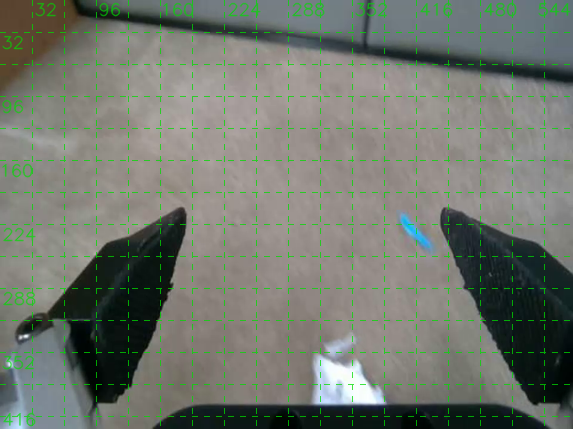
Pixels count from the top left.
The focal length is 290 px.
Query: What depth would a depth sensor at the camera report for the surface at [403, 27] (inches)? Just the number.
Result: 18.8
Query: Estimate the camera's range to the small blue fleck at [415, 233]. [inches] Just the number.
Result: 12.7
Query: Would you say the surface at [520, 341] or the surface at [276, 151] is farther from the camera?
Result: surface at [276, 151]
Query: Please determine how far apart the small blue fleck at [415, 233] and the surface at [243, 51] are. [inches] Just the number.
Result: 15.1
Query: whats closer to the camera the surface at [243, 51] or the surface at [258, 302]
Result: surface at [258, 302]
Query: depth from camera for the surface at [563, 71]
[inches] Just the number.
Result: 18.1
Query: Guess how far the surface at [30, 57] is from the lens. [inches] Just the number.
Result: 20.3
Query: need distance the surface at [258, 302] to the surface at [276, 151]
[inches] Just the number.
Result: 6.6
